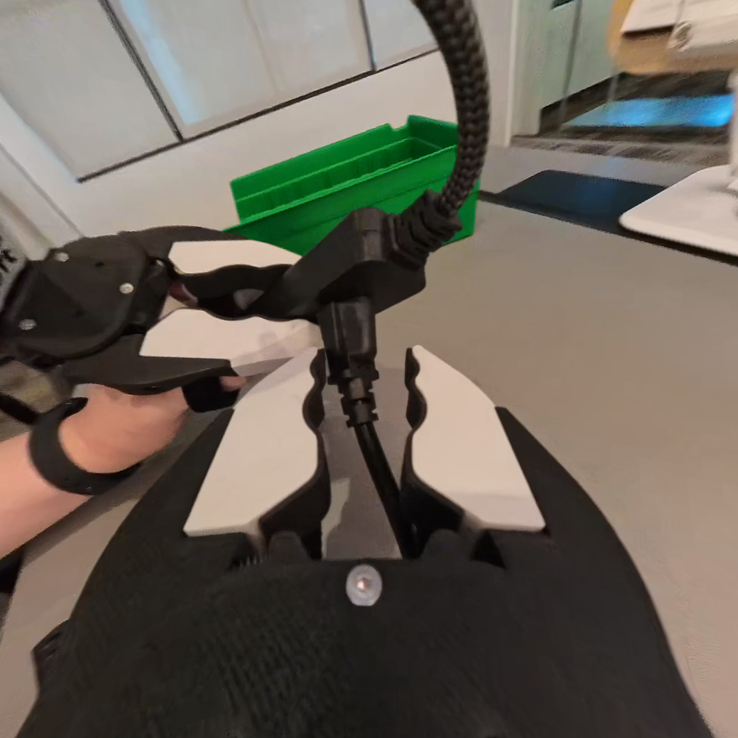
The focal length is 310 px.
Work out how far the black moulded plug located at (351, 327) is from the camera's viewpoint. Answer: 130 millimetres.
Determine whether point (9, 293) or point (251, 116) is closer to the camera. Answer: Point (9, 293).
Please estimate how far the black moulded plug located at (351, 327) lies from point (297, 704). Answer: 109 millimetres.
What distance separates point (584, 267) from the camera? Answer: 292 millimetres.
